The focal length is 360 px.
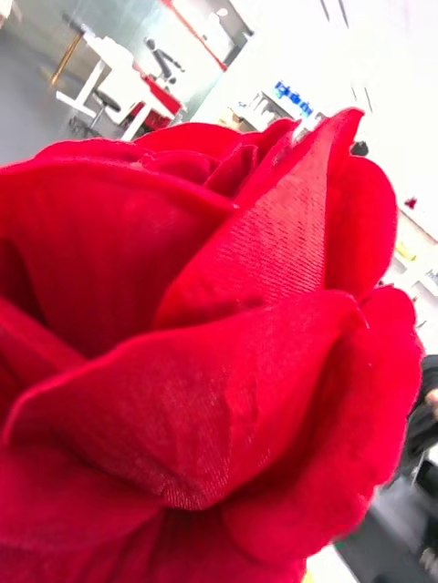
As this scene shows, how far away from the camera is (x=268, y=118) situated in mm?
5793

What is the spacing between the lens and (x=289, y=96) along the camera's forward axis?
222.46 inches

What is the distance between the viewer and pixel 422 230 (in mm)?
4773

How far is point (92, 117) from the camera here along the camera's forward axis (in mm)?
4637

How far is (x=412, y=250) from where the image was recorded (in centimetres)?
479.8

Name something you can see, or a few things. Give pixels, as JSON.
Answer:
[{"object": "dark-red artificial rose", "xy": [201, 346]}]

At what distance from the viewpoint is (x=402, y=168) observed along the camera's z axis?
199.01 inches
